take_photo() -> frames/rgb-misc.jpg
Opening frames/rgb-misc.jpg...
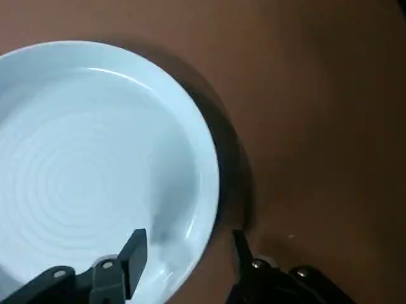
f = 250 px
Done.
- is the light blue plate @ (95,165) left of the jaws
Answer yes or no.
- Yes
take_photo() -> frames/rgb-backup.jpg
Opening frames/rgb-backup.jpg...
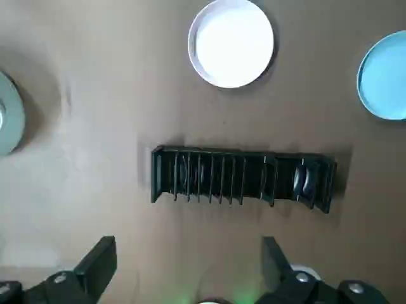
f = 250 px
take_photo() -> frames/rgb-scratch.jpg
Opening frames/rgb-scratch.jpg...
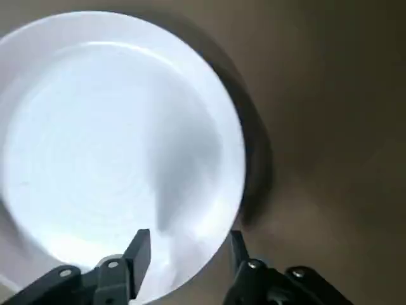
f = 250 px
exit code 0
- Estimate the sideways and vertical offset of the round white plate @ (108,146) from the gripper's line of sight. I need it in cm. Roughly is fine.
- 5 centimeters left and 6 centimeters up should do it.
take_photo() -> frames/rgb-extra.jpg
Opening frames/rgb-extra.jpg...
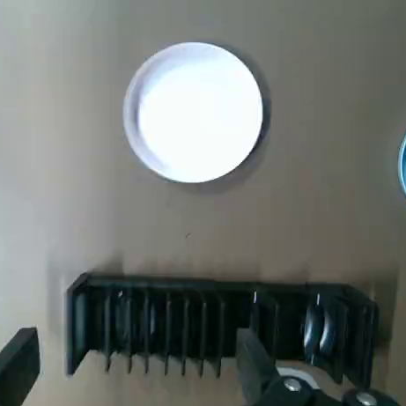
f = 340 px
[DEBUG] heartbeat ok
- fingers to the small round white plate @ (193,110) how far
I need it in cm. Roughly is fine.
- I estimate 39 centimeters.
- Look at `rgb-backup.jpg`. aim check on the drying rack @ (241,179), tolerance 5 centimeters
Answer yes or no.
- No
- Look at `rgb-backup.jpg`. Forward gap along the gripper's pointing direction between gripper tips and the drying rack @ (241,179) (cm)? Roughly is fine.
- Roughly 41 centimeters.
